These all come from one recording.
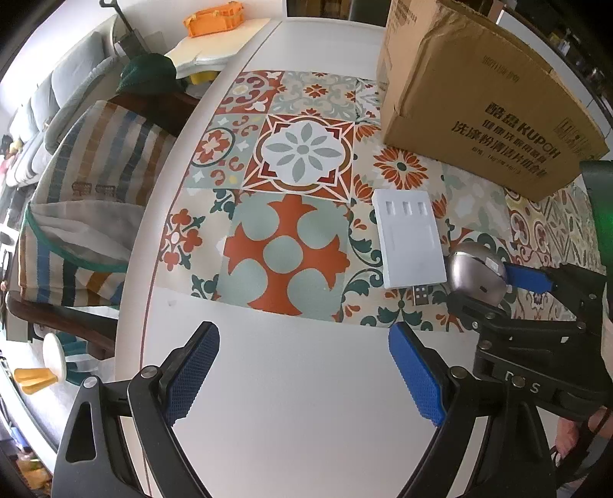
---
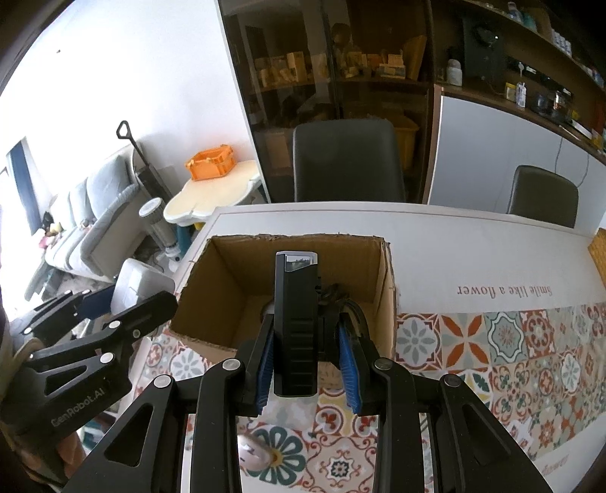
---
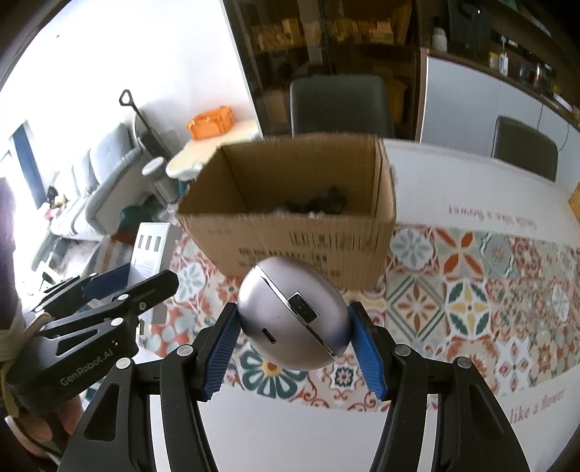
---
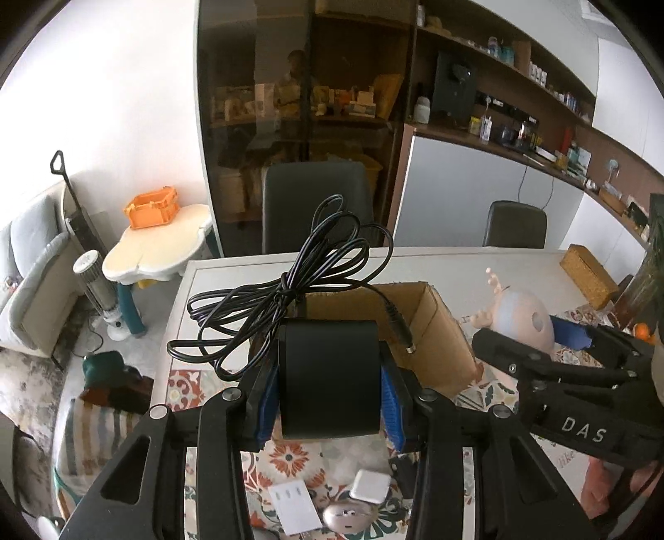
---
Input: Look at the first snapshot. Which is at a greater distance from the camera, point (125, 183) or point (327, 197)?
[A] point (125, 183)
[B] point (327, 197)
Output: A
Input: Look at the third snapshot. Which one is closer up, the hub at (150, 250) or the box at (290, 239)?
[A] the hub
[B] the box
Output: A
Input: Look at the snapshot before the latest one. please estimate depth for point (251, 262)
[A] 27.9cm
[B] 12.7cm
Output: A
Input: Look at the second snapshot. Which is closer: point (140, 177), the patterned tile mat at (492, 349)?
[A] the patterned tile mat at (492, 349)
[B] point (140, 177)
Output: A
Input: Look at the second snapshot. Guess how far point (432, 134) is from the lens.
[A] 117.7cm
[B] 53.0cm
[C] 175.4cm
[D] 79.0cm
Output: D
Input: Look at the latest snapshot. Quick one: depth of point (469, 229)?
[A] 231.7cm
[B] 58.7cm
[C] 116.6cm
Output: C
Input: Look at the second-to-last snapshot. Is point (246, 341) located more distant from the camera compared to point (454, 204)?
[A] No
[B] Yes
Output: A
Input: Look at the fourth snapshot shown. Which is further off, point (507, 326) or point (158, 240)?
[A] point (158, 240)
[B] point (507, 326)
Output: A
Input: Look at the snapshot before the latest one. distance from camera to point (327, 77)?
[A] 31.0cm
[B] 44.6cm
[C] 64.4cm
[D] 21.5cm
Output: C
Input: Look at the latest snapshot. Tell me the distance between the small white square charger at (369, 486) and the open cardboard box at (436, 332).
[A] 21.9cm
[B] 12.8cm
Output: A
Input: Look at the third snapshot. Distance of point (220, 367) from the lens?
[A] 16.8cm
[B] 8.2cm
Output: B
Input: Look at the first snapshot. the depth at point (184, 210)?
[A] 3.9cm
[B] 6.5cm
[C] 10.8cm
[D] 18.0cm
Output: D
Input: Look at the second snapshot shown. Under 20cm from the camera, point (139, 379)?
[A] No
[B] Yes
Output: A
